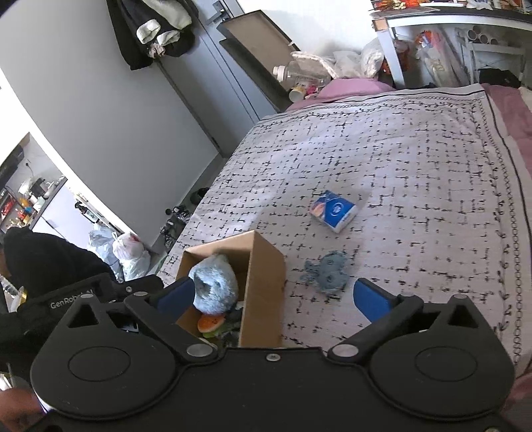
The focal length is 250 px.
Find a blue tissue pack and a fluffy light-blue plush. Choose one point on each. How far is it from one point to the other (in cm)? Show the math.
Blue tissue pack: at (334, 211), depth ≈ 38.8 cm
Fluffy light-blue plush: at (214, 287), depth ≈ 35.4 cm
Offset in the image plane ≈ 21.8 cm
Depth offset = 38.8 - 35.4 = 3.4 cm
Total distance = √(offset in the image plane² + depth offset²) = √(21.8² + 3.4²) = 22.1 cm
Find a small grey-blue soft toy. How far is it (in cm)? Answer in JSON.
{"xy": [328, 272], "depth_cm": 33.2}
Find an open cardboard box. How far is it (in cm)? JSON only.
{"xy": [266, 276], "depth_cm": 33.4}
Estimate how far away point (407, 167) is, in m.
0.395
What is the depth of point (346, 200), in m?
0.390
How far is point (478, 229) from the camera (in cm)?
26.6
